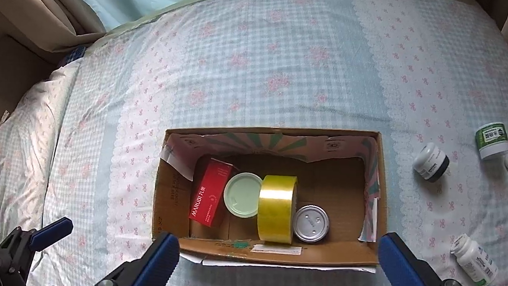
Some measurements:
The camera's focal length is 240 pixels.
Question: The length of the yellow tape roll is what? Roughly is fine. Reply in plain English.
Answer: That's around 0.09 m.

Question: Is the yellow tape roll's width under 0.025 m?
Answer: no

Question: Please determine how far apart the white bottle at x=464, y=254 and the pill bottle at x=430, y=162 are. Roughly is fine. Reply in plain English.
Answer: The distance is about 0.17 m.

